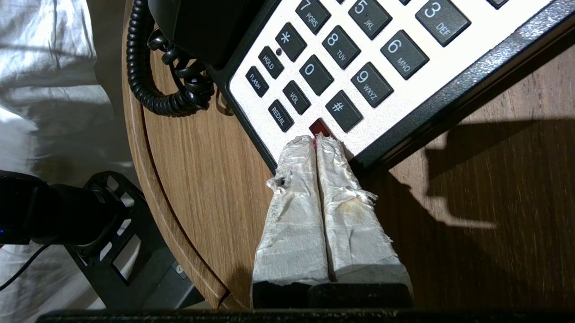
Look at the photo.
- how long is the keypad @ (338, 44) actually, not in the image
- About 15 millimetres, I think.
